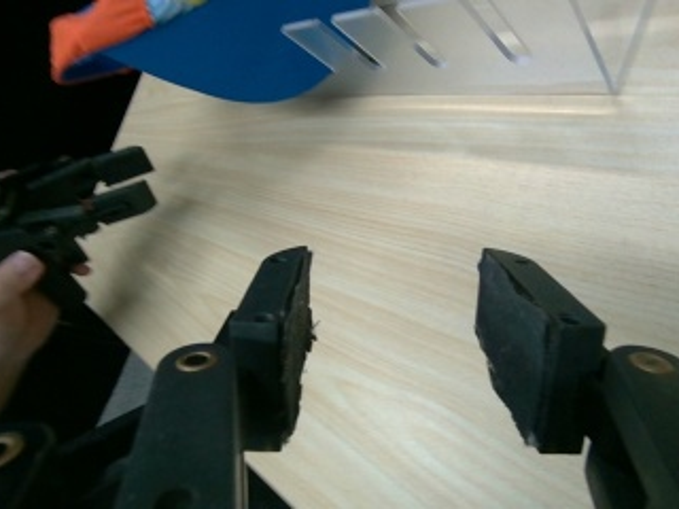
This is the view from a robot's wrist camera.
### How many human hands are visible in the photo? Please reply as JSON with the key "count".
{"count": 1}

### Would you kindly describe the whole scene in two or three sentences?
A pale wood-grain table fills most of the view, with two dark gripper jaws held apart in the foreground. Along the top are a clear plastic piece with slots and a blue item with some orange beside it. At the left, against a dark background, a person's hand is by another black gripper-like device.

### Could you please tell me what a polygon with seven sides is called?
A heptagon

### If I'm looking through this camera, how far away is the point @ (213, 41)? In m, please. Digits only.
0.228

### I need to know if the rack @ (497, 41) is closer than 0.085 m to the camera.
no

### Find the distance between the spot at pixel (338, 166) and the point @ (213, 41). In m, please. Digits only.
0.096

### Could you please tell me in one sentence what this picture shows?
It shows a close view of a black gripper's open jaws over a light wood-grain tabletop, with a clear slotted stand and a blue item at the top and a hand with another black gripper at the left.

